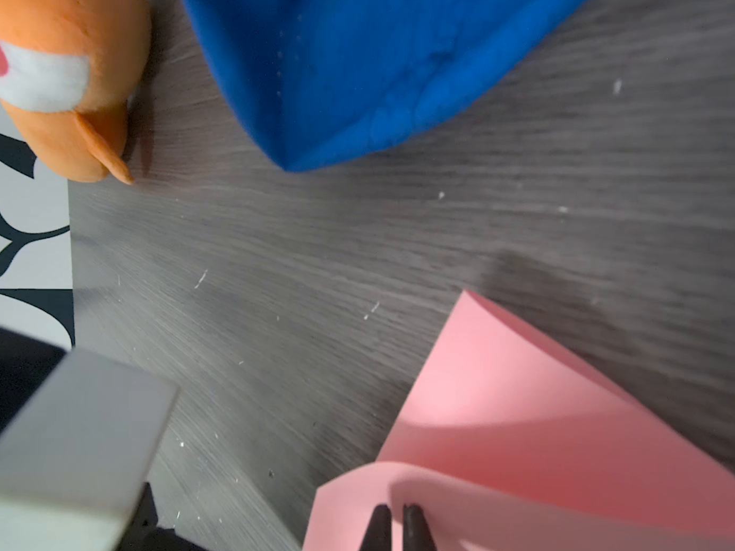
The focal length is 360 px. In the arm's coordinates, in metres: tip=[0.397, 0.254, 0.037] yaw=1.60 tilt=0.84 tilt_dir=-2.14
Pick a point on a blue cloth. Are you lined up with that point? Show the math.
Blue cloth: at (341, 74)
Where the gripper would land, going straight down: (433, 496)
Gap right in the picture: about -0.006 m
Gap up in the picture: about 0.105 m
Picture right, in the arm's axes = (cos(yaw), sin(yaw)) = (cos(1.60), sin(1.60)) = (-0.029, 1.000)
Picture up, in the arm's axes = (-sin(yaw), cos(yaw)) = (-1.000, -0.029)
Move = gap right * picture right + gap up * picture up = -0.006 * (-0.029, 1.000) + 0.105 * (-1.000, -0.029) = (-0.105, -0.009) m
Target = tip + move = (0.397, 0.254) + (-0.105, -0.009) = (0.292, 0.245) m
Distance to move = sqrt((-0.105)^2 + (-0.009)^2) = 0.105 m
Lined up (within 0.02 m)? 0.105 >= 0.02, so no
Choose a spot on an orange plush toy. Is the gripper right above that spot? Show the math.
Orange plush toy: at (57, 52)
Where the gripper would land, going straight down: (433, 496)
Gap right in the picture: about -0.194 m
Gap up in the picture: about 0.177 m
Picture right, in the arm's axes = (cos(yaw), sin(yaw)) = (cos(1.60), sin(1.60)) = (-0.029, 1.000)
Picture up, in the arm's axes = (-sin(yaw), cos(yaw)) = (-1.000, -0.029)
Move = gap right * picture right + gap up * picture up = -0.194 * (-0.029, 1.000) + 0.177 * (-1.000, -0.029) = (-0.171, -0.199) m
Target = tip + move = (0.397, 0.254) + (-0.171, -0.199) = (0.226, 0.055) m
Distance to move = sqrt((-0.171)^2 + (-0.199)^2) = 0.262 m
Lined up (within 0.02 m)? 0.262 >= 0.02, so no
